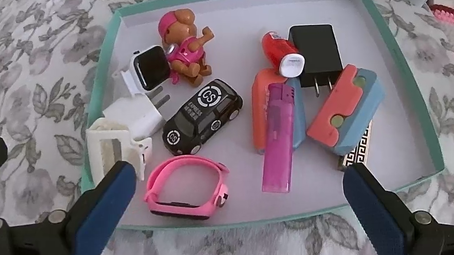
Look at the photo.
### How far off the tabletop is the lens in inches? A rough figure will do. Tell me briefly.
It's 8 inches up.

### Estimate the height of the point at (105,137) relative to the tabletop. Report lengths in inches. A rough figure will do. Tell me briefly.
Its height is 2 inches.

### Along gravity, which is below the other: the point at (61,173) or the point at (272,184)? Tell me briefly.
The point at (61,173) is lower.

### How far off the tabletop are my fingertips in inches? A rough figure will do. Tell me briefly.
The tips are 3 inches up.

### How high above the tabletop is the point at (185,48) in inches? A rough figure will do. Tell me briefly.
It's 1 inch up.

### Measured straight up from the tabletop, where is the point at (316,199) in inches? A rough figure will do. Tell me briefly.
Its height is 0 inches.

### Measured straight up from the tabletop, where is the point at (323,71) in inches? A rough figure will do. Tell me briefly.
Its height is 1 inch.

